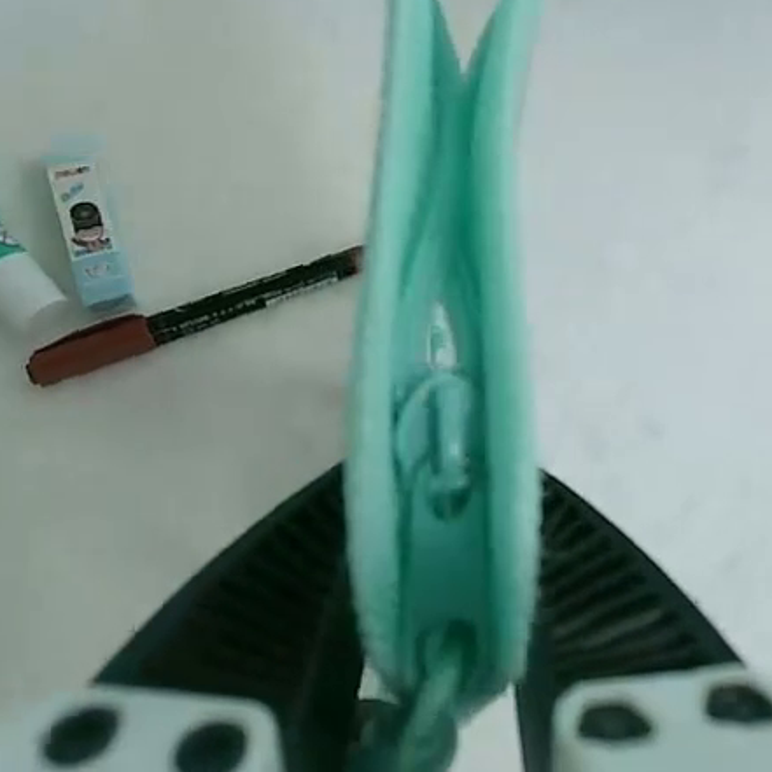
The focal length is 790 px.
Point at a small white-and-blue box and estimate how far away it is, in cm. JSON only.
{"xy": [104, 280], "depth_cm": 26.9}
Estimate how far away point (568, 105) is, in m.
0.339
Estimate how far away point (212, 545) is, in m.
0.272
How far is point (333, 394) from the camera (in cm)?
29.1
